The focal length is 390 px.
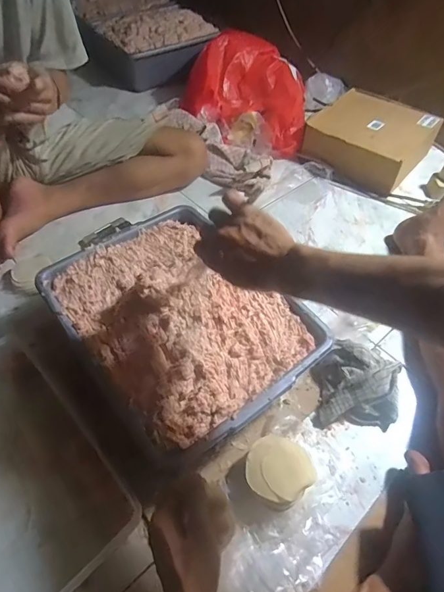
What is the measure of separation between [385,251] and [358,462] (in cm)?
46.1

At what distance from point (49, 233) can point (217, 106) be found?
1.891 feet

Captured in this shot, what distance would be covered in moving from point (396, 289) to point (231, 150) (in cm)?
73.2

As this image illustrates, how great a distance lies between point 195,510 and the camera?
16.16 inches

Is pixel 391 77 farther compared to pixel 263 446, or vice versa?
pixel 391 77

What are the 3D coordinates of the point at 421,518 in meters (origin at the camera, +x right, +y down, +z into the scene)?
(0.234, 0.261, 0.457)

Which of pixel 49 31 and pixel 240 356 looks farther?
pixel 49 31

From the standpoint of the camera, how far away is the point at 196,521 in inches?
15.89

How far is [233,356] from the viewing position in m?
0.538

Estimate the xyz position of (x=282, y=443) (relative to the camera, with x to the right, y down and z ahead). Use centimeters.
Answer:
(8.4, 20.5, 54.2)

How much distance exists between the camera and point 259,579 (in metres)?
0.479

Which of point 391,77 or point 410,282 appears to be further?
point 391,77

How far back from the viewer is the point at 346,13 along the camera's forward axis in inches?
43.07

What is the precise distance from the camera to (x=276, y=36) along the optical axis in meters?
1.306

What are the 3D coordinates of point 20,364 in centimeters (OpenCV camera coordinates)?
(-31.7, 10.8, 61.7)

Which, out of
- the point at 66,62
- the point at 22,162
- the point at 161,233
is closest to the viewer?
the point at 161,233

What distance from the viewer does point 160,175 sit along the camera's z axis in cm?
89.7

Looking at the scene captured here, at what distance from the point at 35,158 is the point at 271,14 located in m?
0.933

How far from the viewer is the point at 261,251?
406 millimetres

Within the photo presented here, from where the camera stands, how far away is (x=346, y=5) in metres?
1.081

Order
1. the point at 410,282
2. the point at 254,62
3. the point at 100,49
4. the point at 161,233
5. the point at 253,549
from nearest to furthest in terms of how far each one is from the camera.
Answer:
the point at 410,282
the point at 253,549
the point at 161,233
the point at 254,62
the point at 100,49

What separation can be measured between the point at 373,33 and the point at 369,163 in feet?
1.407

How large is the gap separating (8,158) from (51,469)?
64.1 cm
